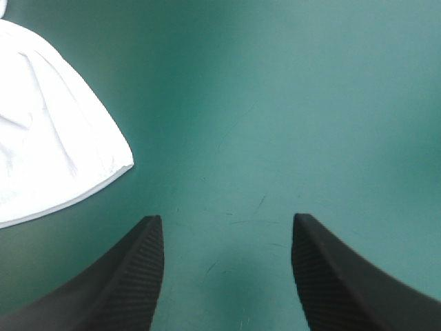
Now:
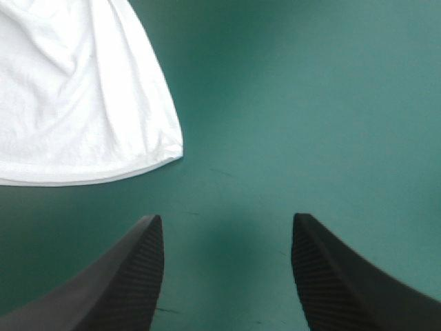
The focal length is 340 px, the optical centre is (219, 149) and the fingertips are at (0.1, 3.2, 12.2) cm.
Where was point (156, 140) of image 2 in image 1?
[110, 158]
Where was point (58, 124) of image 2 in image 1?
[26, 168]
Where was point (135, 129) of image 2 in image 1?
[90, 154]
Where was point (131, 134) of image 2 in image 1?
[89, 158]
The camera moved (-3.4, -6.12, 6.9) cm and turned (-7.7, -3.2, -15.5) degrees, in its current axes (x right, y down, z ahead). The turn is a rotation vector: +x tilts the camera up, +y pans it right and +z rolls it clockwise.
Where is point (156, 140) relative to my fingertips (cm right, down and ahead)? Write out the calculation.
Match in image 1: (110, 158)
Lens distortion: small
Without the rotation = (110, 158) rotated by (7.7, 3.2, 15.5) degrees = (137, 86)
Shift in y = 86 - 140 = -54 px
Pixels from centre = 86 - 149 = -63 px
Depth = (focal length * move down - pixels from centre * move ahead) / shift = (340 * (-6.12) - (-63) * 6.9) / (-54) = (-2080.8 - (-434.7)) / (-54) = -1646.1 / (-54) = 30.5 cm
Right of the camera = (x - centre x) * depth / focal length = (156 - 219) * 30.5 / 340 = -5.7 cm
Down from the camera = (y - centre y) * depth / focal length = (140 - 149) * 30.5 / 340 = -0.8 cm
Offset = (right, down, depth) - fingertips = (-5.7, -0.8, 30.5) - (0.1, 3.2, 12.2) = (-5.8, -4.0, 18.3) cm
Would closing now pinch that exact spot? no
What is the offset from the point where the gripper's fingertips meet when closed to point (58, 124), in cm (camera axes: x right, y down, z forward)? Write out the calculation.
Match in image 1: (26, 168)
Lens distortion: small
Without the rotation = (26, 168) rotated by (7.7, 3.2, 15.5) degrees = (56, 74)
Shift in y = 74 - 124 = -50 px
Pixels from centre = 74 - 149 = -75 px
Depth = (focal length * move down - pixels from centre * move ahead) / shift = (340 * (-6.12) - (-75) * 6.9) / (-50) = (-2080.8 - (-517.5)) / (-50) = -1563.3 / (-50) = 31.3 cm
Right of the camera ~ -14.6 cm
Down from the camera ~ -2.3 cm
Offset = (right, down, depth) - fingertips = (-14.6, -2.3, 31.3) - (0.1, 3.2, 12.2) = (-14.7, -5.5, 19.1) cm
Would closing now pinch that exact spot? no
